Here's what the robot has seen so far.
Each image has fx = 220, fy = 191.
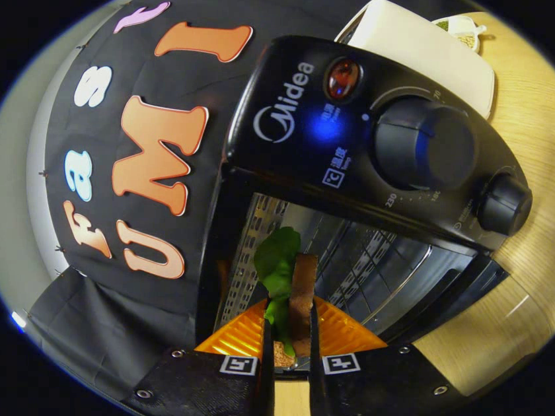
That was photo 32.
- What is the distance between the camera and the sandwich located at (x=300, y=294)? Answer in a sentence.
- That's 12.3 cm.
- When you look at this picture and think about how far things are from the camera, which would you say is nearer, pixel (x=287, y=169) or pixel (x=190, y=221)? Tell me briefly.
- pixel (x=287, y=169)
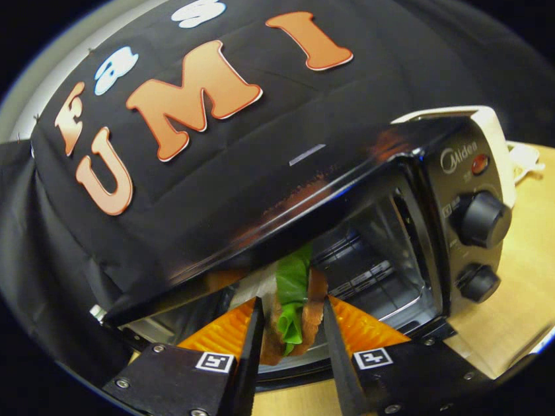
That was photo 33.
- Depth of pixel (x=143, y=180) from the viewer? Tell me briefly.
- Maybe 54.8 cm.
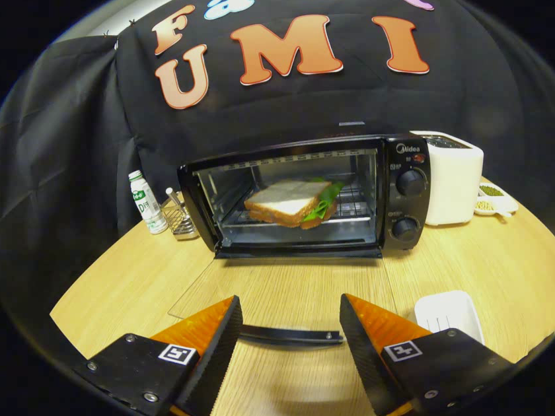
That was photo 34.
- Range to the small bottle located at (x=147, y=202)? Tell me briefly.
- 45.7 cm, roughly.
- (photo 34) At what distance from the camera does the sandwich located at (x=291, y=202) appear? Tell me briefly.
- Close to 27.9 cm.
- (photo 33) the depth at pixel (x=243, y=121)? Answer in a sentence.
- Its depth is about 49.4 cm.
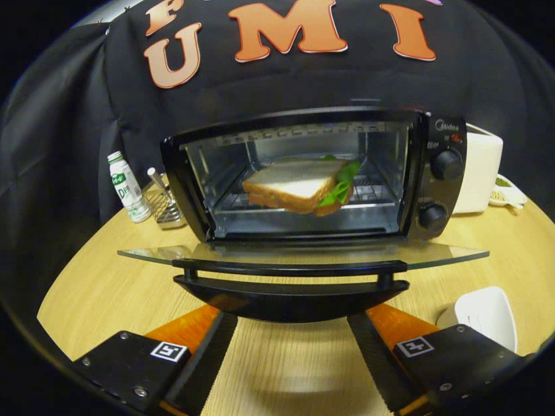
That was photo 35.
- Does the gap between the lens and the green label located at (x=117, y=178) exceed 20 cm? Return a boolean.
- true
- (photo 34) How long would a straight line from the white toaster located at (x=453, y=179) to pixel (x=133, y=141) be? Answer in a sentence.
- I'd say 115.2 cm.
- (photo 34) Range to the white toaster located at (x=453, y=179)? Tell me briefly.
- Depth: 25.2 cm.
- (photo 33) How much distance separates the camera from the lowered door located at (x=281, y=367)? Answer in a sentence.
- I'd estimate 15.0 cm.
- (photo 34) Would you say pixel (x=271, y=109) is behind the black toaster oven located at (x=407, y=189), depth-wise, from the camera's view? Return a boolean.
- true
